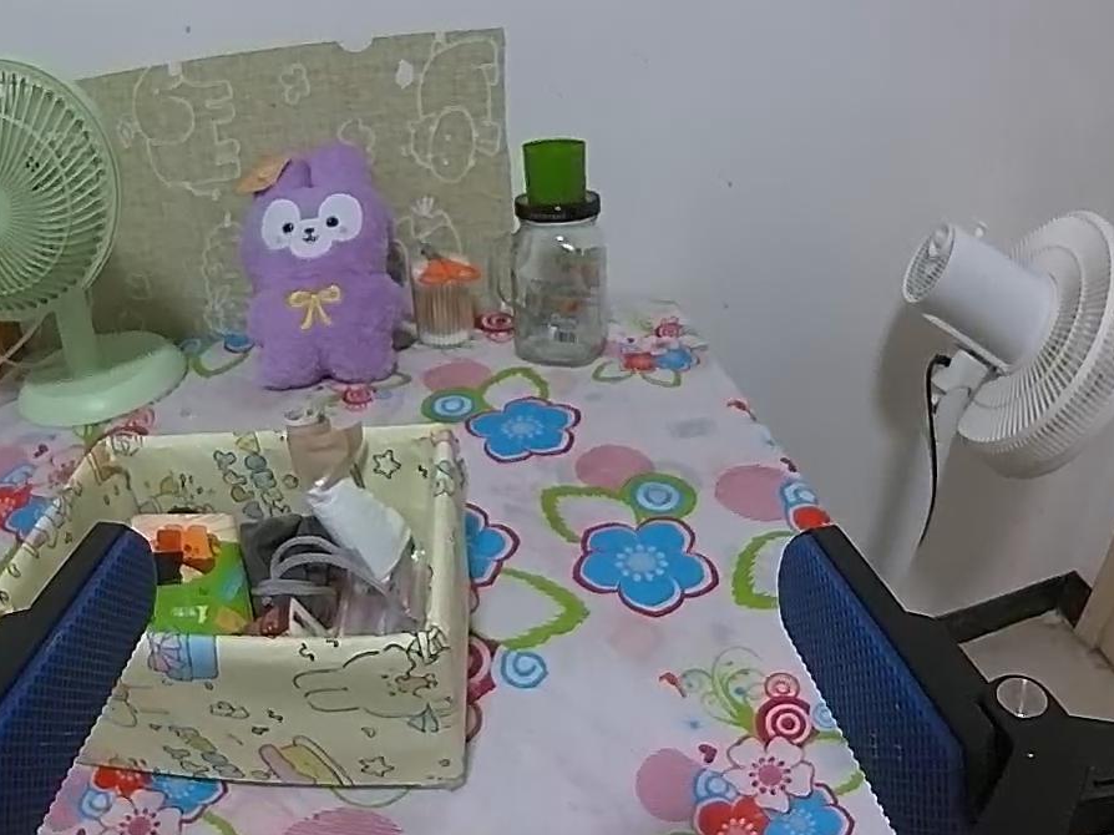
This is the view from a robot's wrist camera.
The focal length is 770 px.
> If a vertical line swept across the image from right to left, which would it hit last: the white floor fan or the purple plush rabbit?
the purple plush rabbit
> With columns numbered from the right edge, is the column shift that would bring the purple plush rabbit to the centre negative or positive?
negative
